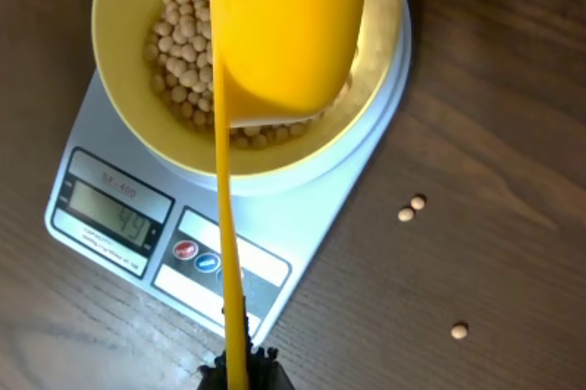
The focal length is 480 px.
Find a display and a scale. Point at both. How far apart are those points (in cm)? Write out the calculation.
Display: pixel (90, 203), depth ≈ 28.0 cm
Scale: pixel (132, 214), depth ≈ 27.3 cm
Gap in the image plane ≈ 2.7 cm
Depth gap = 28.0 - 27.3 = 0.7 cm
Distance = √(gap in the image plane² + depth gap²) = √(2.7² + 0.7²) = 2.8 cm
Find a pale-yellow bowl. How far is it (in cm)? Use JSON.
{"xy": [141, 110], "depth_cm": 20.4}
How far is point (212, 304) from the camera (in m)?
0.27
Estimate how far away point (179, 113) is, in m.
0.22
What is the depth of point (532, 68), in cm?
23.0
